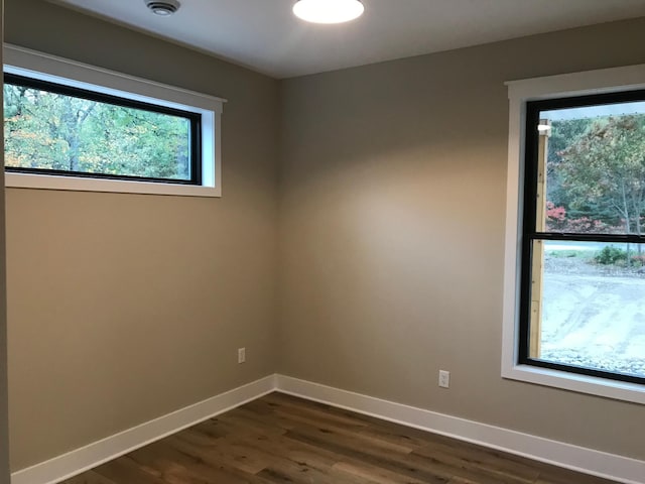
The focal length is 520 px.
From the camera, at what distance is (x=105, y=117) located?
2.98 m

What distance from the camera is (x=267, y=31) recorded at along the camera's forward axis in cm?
295

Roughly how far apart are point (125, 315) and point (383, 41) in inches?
87.2

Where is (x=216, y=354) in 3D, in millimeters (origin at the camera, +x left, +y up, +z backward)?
(741, -783, -3627)

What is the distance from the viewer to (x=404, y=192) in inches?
136

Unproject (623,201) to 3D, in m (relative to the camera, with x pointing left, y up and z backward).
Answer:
(-1.63, 0.22, -2.82)

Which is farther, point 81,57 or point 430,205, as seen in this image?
point 430,205

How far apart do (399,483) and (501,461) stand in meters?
0.66

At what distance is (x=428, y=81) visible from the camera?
10.9 feet

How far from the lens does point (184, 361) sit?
134 inches

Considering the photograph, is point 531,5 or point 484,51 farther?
point 484,51

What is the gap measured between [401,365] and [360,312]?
47 centimetres

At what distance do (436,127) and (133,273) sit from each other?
207 centimetres

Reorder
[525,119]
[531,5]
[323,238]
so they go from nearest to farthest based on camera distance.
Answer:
[531,5], [525,119], [323,238]

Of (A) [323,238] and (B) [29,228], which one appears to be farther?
(A) [323,238]

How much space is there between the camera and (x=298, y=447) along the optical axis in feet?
10.4

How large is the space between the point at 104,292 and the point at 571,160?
2.75 m

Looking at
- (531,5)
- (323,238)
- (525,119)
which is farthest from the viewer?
(323,238)

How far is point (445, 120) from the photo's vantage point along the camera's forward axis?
328 cm

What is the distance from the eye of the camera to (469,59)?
10.4 feet

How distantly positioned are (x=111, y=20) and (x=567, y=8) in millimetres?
2363

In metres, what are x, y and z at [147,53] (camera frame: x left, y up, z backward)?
(1.03, 1.10, -3.06)

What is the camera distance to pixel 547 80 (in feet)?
9.46
